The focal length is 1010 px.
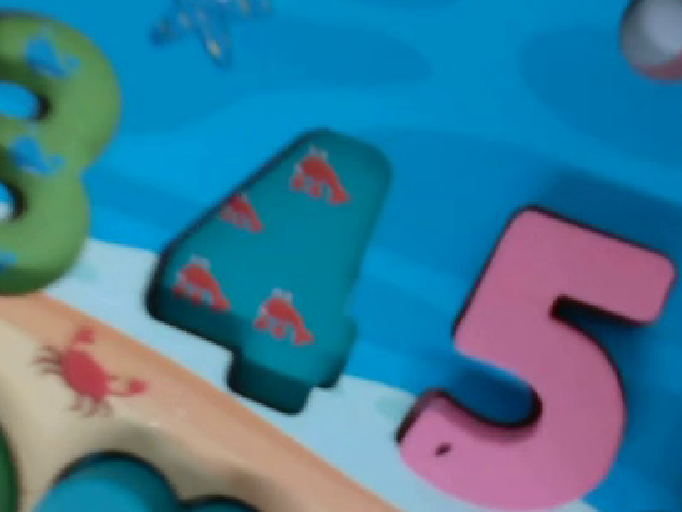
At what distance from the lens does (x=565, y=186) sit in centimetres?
12.9

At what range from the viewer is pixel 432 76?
0.131 metres

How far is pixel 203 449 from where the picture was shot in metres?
0.141

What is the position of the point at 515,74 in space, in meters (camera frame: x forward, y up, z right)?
(0.129, 0.023, 0.022)

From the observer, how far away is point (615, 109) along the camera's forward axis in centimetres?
12.7

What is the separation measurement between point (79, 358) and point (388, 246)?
0.153ft

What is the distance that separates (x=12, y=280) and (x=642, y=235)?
87 mm

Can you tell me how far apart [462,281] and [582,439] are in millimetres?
26

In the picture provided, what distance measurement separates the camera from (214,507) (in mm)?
139

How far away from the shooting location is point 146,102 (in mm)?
140

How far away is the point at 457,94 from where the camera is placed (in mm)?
131

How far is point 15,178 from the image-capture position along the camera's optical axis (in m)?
0.145

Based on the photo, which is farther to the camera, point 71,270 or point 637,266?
point 71,270

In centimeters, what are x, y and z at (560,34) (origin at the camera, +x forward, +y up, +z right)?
(12.8, 2.8, 2.8)

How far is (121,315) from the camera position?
0.143 m

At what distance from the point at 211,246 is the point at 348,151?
0.077 ft

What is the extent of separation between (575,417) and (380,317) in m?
0.029

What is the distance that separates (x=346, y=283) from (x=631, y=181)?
0.040 meters

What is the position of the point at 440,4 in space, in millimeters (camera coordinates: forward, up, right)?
(130, 32, 13)
